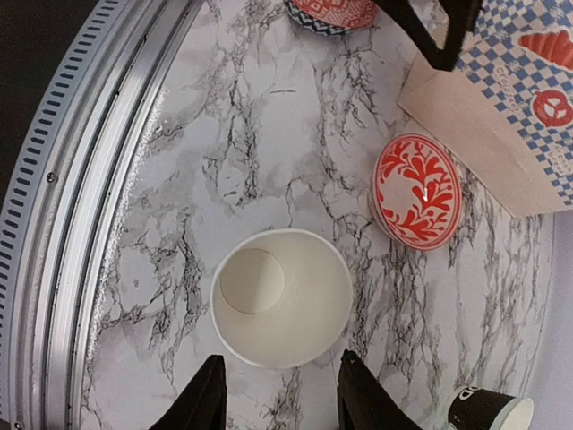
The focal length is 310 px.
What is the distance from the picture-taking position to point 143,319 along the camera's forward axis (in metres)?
0.25

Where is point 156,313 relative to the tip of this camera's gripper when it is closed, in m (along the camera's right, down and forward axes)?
(-0.112, 0.040, 0.161)

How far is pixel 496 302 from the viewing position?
14.69 inches

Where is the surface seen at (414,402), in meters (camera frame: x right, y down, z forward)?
(0.173, 0.243, 0.318)

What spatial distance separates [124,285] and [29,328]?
0.12 m

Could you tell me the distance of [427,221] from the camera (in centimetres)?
31.0

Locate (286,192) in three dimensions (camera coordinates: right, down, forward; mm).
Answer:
(7, -20, 300)

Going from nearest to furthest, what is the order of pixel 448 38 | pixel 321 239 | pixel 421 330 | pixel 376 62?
pixel 448 38 < pixel 321 239 < pixel 421 330 < pixel 376 62

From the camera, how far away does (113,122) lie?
262mm

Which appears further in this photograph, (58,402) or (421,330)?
(421,330)

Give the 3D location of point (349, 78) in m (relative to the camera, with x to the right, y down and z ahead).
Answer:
(0.084, -0.159, 0.337)

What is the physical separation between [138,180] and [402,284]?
0.980ft

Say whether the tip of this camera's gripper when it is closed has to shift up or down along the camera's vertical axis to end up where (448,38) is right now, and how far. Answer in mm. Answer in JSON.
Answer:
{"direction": "up", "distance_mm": 148}

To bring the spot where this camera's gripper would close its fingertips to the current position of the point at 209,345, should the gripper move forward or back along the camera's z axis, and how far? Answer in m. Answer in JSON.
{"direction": "forward", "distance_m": 0.170}

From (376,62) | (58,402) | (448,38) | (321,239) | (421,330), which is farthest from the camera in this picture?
(376,62)

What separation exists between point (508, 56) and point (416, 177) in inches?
6.60

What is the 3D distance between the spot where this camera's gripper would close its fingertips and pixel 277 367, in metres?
0.09

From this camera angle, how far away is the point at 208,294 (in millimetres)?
269

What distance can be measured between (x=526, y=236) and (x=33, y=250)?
68.5 cm

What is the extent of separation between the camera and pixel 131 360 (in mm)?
242

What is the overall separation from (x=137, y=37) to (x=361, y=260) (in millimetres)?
344

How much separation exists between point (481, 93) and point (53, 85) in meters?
0.45

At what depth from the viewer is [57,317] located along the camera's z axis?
0.23 meters

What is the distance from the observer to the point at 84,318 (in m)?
0.24

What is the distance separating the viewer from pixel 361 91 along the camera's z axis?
33.9cm

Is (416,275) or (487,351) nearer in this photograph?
(416,275)

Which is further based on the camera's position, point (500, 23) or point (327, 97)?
point (327, 97)
